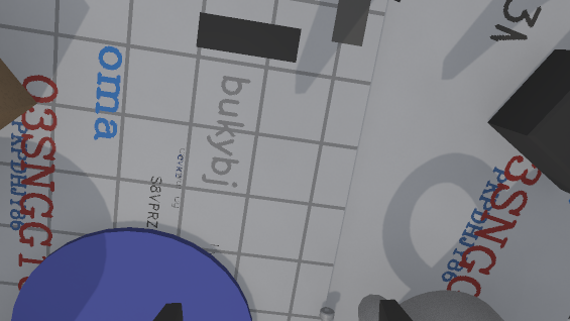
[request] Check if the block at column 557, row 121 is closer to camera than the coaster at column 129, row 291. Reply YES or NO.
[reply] YES
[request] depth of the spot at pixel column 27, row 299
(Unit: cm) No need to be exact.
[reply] 18
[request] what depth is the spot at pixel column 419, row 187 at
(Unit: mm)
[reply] 187
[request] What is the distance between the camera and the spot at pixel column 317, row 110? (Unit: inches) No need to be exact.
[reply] 7
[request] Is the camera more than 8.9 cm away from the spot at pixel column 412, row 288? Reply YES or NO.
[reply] YES
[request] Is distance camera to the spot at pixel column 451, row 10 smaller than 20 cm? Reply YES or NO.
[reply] YES
